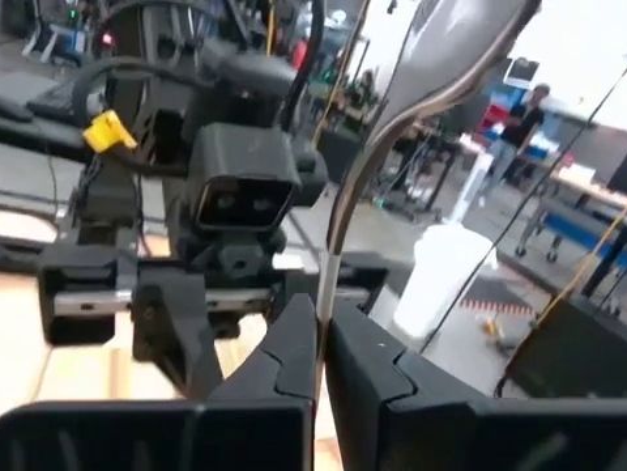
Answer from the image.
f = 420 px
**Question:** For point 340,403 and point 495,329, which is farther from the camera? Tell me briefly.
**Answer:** Point 495,329 is further.

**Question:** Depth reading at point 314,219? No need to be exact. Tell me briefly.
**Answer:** 3.7 m, roughly.

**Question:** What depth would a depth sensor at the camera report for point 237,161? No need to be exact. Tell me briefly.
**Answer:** I'd estimate 0.2 m.

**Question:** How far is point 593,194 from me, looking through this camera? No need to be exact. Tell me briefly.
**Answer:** Close to 3.5 m.

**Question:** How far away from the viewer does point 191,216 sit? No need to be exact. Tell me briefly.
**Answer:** It's 0.2 m away.

